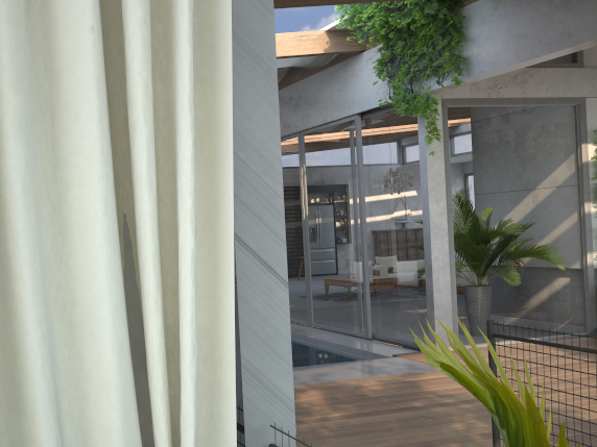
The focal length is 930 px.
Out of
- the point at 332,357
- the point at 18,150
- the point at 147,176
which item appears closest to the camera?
the point at 18,150

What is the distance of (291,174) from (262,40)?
36.2 ft

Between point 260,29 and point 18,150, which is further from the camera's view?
point 260,29

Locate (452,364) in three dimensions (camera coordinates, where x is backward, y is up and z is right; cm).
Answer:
(-124, -19, 20)

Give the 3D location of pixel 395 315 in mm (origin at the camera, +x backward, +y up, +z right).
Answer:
(-10829, -1065, 1110)

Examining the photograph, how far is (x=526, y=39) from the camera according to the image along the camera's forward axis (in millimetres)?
8155

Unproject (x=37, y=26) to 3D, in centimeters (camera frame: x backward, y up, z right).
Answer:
(-204, 44, -58)

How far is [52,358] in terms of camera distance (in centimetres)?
199

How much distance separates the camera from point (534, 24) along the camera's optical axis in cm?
804

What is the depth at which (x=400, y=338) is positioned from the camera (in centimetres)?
1074

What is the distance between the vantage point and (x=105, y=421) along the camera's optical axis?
6.68 feet

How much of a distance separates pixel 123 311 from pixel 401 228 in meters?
8.67

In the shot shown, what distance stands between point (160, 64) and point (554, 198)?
8.86m

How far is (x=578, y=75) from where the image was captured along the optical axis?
34.6ft

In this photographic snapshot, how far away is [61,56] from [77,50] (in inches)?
2.0

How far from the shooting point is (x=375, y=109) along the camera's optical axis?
11.0 meters

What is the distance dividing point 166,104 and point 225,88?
15 centimetres

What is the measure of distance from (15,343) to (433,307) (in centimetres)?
815

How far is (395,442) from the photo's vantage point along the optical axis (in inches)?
231

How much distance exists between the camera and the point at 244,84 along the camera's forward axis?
2322 millimetres

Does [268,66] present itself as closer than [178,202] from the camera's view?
No

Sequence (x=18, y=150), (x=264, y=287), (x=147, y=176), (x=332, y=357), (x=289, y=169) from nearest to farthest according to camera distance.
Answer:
(x=18, y=150) → (x=147, y=176) → (x=264, y=287) → (x=332, y=357) → (x=289, y=169)

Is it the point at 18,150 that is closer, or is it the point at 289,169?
the point at 18,150
